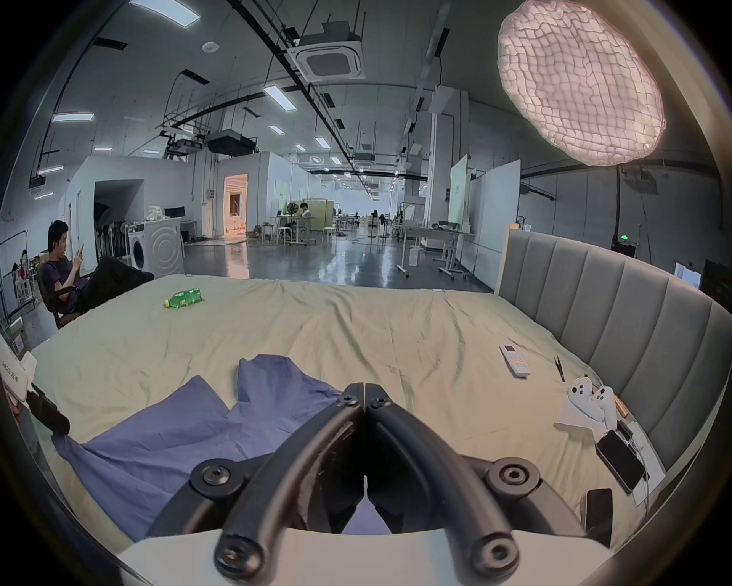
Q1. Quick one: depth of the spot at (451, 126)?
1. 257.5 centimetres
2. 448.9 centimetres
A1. 2. 448.9 centimetres

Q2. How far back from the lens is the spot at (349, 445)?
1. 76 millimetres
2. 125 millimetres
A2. 1. 76 millimetres

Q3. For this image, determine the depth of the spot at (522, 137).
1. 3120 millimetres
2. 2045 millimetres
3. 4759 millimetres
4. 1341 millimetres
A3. 3. 4759 millimetres

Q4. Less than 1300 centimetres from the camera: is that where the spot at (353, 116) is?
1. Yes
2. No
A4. 1. Yes

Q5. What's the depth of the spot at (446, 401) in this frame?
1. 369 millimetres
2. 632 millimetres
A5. 1. 369 millimetres

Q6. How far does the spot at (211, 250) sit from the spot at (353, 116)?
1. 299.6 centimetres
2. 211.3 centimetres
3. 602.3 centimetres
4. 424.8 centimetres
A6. 3. 602.3 centimetres

